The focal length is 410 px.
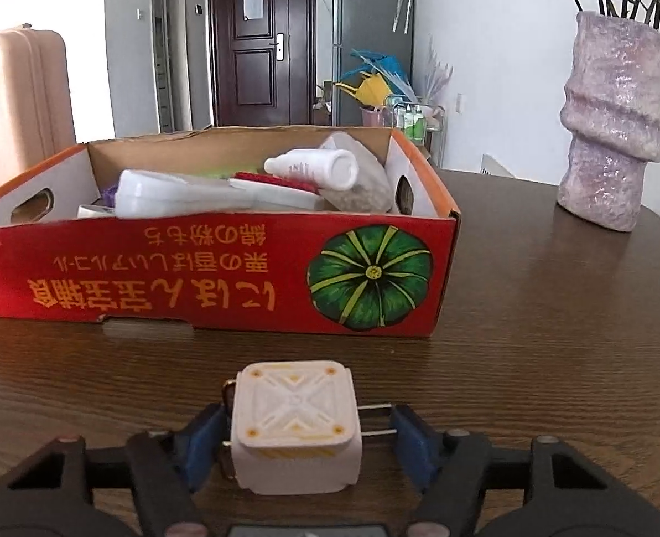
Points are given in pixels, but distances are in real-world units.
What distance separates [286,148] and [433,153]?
1.676 meters

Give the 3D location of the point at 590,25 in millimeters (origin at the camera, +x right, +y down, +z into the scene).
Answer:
(281, -272, 321)

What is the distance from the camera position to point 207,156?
38.9cm

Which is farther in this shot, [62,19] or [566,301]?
[62,19]

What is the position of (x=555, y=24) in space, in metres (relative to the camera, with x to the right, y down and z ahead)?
(0.571, -0.636, 0.795)

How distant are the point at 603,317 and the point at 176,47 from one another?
413.3 cm

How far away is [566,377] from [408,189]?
0.550 feet

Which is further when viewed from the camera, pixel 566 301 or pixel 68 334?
pixel 566 301

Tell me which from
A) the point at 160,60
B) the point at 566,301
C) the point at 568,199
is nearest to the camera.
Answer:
the point at 566,301

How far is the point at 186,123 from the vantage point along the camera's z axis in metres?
3.678

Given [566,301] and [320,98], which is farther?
[320,98]

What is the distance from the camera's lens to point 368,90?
238.4 cm

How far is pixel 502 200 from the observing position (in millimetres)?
432

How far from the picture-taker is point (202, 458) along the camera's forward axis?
10.0 centimetres

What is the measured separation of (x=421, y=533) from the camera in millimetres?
53

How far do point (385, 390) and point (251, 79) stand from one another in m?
4.725

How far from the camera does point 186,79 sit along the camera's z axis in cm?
351.8

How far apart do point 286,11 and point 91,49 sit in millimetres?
2482

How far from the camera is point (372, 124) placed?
2470 mm

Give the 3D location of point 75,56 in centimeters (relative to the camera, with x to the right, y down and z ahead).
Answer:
(-164.4, -147.7, 209.2)

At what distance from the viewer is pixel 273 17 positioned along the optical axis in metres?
3.908

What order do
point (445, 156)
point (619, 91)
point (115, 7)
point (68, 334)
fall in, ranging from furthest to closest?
point (115, 7) > point (445, 156) > point (619, 91) > point (68, 334)

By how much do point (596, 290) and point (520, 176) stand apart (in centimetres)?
92.4
